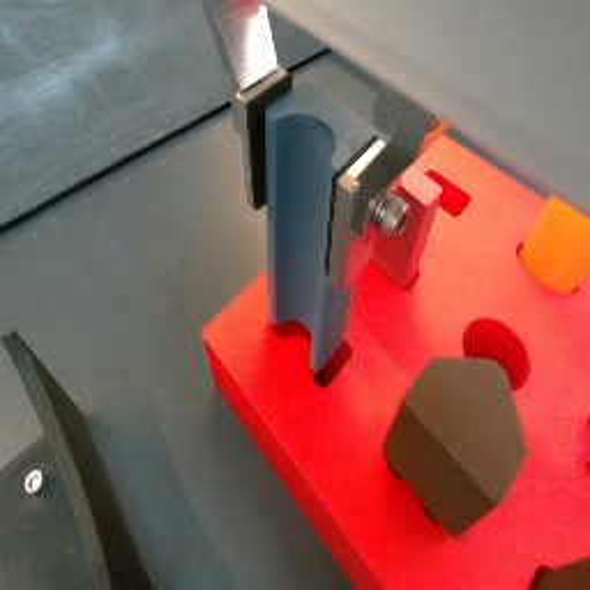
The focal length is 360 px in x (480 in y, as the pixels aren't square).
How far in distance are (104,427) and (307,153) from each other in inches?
7.36

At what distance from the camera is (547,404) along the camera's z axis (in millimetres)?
185

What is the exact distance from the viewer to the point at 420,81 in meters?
0.070

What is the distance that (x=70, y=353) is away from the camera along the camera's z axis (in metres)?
0.255

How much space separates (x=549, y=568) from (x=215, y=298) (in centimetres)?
22.6

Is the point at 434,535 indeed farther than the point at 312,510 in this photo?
No

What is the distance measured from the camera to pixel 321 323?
17.4 cm

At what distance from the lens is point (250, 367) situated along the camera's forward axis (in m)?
0.195

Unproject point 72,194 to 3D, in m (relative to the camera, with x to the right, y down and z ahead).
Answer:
(-0.202, -0.070, 0.333)

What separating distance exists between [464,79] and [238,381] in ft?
0.503

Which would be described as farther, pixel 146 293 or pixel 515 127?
pixel 146 293

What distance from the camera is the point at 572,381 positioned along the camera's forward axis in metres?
0.191

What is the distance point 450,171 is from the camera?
27.0 cm

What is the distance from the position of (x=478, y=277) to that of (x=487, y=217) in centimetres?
4.5

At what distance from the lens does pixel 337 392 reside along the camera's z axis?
7.40 inches

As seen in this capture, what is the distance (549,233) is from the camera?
207 mm

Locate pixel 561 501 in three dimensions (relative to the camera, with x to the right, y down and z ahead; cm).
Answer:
(12.5, 7.1, 16.3)

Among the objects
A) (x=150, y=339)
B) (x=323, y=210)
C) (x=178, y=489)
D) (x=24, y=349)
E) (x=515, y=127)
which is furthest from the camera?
(x=150, y=339)

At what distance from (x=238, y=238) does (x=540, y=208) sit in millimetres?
229

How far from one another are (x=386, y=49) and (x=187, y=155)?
0.317 metres

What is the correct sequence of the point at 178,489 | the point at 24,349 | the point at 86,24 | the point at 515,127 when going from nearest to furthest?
the point at 515,127 → the point at 24,349 → the point at 178,489 → the point at 86,24

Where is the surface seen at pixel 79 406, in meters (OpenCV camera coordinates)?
(-0.139, 0.056, 0.237)

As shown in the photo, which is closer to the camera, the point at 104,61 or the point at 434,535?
the point at 434,535
